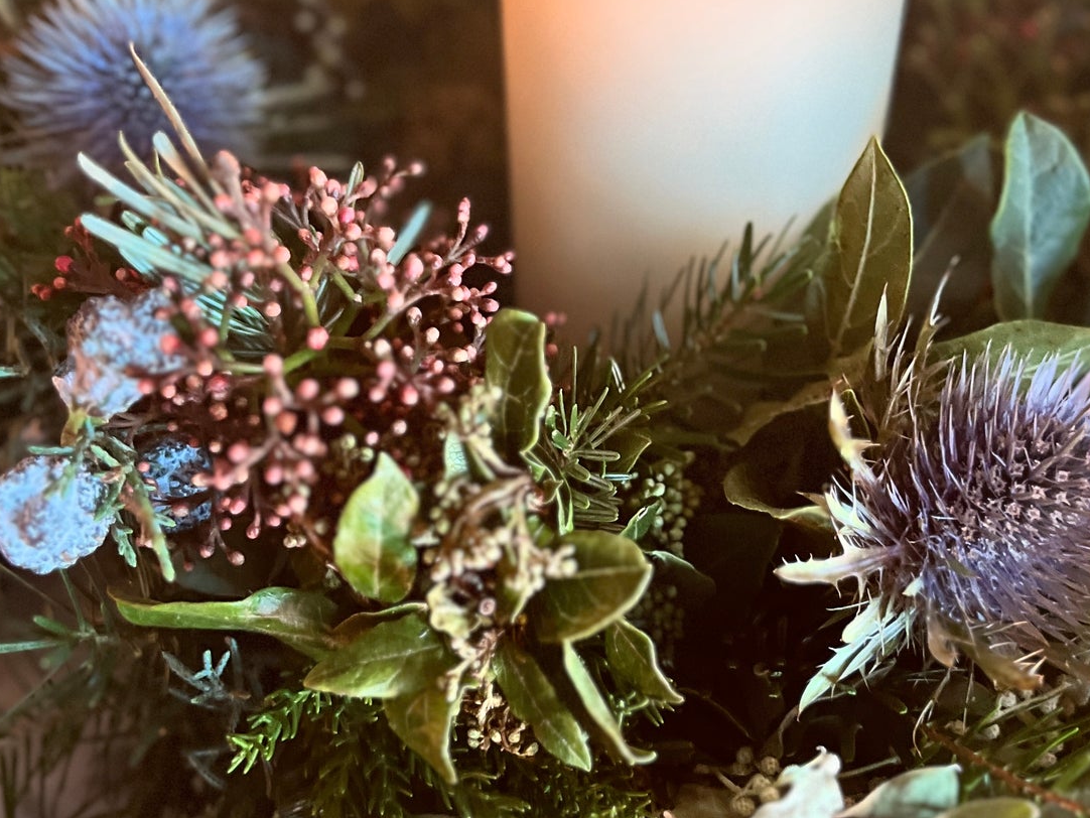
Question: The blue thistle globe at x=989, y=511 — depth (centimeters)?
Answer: 29.8 centimeters.

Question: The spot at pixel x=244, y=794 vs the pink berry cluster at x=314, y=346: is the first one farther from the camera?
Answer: Yes.

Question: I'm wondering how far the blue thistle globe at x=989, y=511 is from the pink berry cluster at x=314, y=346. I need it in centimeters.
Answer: 10.0 centimeters.

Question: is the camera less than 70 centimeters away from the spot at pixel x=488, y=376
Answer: Yes.

